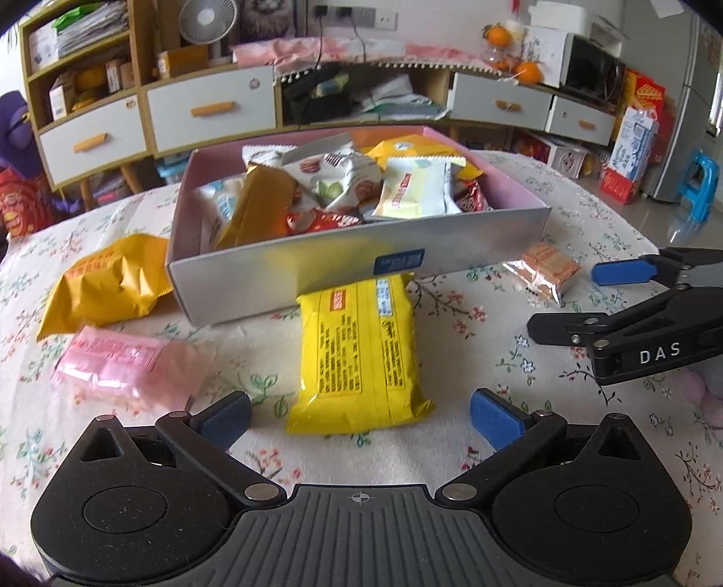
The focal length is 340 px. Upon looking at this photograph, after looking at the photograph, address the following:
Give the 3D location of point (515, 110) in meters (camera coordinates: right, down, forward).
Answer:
(0.562, -0.741, 0.985)

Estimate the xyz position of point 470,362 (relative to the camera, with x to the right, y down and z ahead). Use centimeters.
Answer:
(5.6, 2.6, 16.9)

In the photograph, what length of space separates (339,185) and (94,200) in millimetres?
1075

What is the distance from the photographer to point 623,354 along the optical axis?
113 millimetres

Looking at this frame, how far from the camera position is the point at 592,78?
3.052ft

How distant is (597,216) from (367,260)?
12.50 inches

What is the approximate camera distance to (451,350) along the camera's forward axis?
17.5cm

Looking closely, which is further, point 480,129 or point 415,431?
point 480,129

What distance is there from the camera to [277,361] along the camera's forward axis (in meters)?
0.17

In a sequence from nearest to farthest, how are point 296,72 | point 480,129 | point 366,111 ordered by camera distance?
point 296,72, point 366,111, point 480,129

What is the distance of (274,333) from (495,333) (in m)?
0.12

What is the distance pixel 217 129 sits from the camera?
0.80 m

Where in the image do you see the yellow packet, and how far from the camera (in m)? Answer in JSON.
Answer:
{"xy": [359, 350], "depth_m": 0.142}

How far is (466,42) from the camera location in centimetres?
98.3

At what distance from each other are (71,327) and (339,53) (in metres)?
0.96

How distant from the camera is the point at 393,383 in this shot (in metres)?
0.13

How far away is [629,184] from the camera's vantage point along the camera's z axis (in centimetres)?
110.8

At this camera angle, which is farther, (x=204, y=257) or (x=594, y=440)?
(x=204, y=257)
